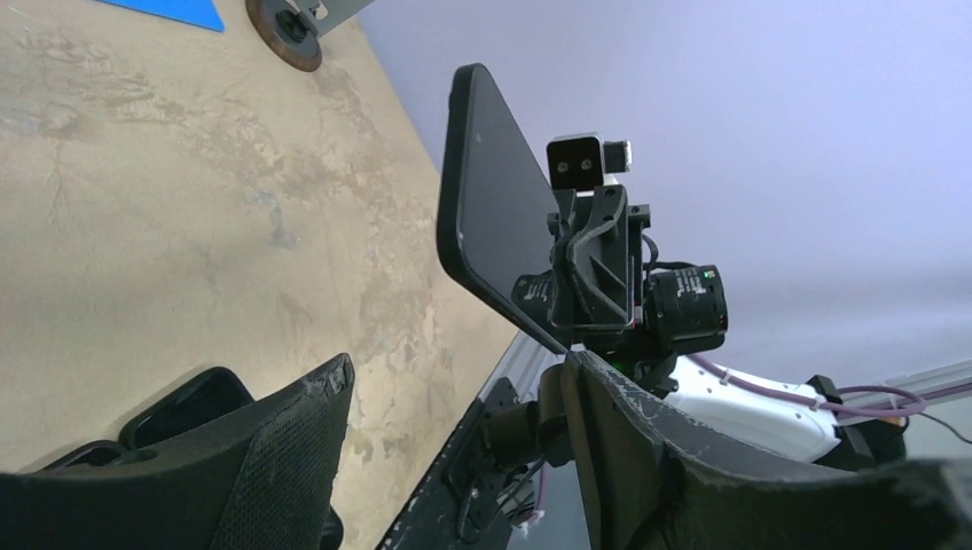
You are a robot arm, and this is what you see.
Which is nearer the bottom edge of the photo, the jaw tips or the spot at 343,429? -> The spot at 343,429 is nearer the bottom of the photo than the jaw tips.
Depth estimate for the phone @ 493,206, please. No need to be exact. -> Somewhere near 16 cm.
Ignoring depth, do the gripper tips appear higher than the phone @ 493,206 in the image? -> No.
